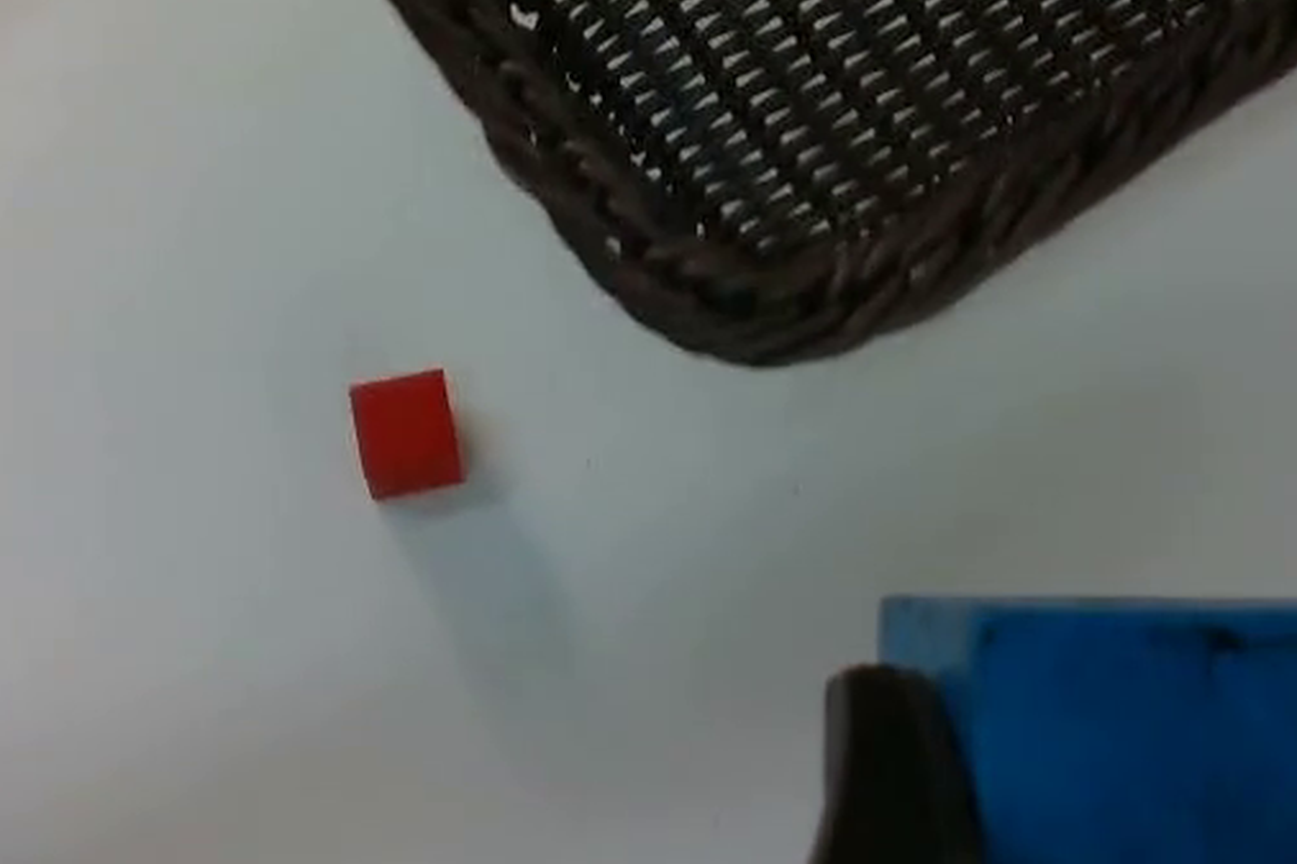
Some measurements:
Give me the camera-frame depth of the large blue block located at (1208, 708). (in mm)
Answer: 94 mm
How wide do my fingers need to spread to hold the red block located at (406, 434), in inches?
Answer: 1.2 in
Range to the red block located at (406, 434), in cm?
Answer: 47.3 cm
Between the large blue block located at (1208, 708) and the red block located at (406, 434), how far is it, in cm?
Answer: 39.5 cm
